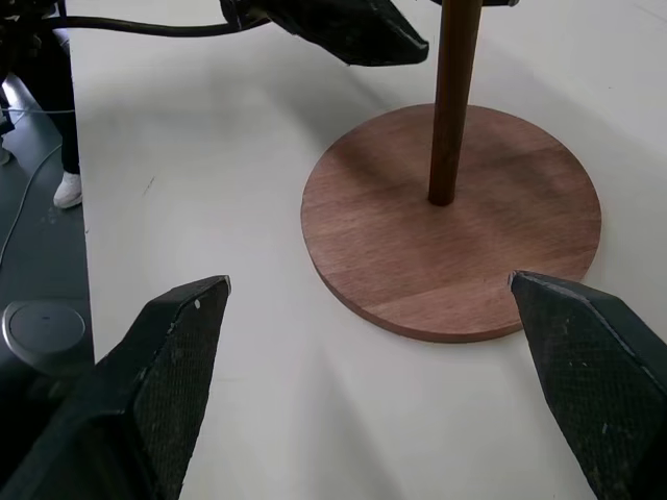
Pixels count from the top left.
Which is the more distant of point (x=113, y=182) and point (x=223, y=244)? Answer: point (x=113, y=182)
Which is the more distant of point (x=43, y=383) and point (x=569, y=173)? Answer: point (x=43, y=383)
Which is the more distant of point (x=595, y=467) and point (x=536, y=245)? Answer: point (x=536, y=245)
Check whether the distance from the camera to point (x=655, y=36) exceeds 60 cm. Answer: No.
